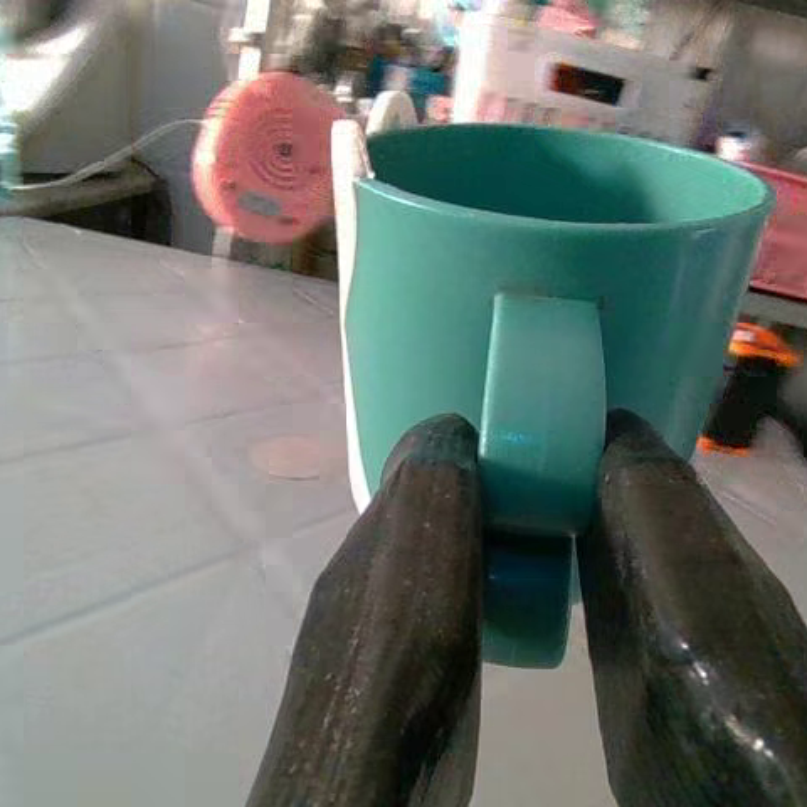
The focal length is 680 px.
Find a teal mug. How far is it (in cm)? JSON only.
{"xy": [545, 278], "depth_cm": 9.6}
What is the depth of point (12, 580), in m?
0.245
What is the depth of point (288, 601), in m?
0.266
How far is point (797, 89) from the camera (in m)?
0.978
